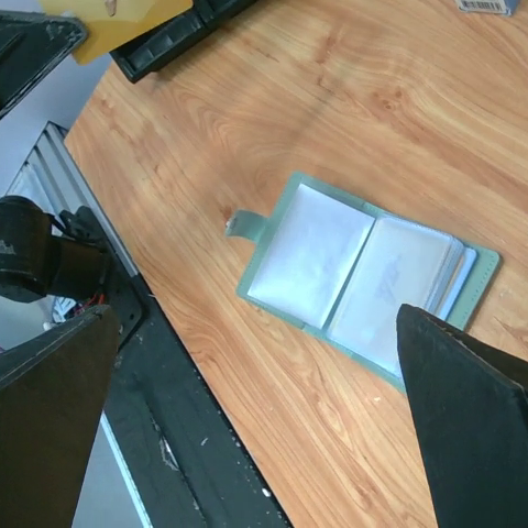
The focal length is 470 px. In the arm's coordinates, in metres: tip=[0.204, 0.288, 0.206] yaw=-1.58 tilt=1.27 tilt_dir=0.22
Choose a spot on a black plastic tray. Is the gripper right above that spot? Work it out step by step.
Black plastic tray: at (162, 44)
Where the gripper would land: (432, 366)
Gap right in the image: about -0.230 m
Gap up in the image: about 0.350 m
Image right, in the arm's axes = (cos(yaw), sin(yaw)) = (cos(-1.58), sin(-1.58)) = (-0.009, -1.000)
Image up, in the arm's axes = (-sin(yaw), cos(yaw)) = (1.000, -0.009)
Move = gap right * image right + gap up * image up = -0.230 * (-0.009, -1.000) + 0.350 * (1.000, -0.009) = (0.352, 0.227) m
Goal = tip + move = (0.204, 0.288) + (0.352, 0.227) = (0.556, 0.515) m
Length of the move = sqrt(0.352^2 + 0.227^2) = 0.419 m
Lined up (within 0.02 m)? 0.419 >= 0.02, so no
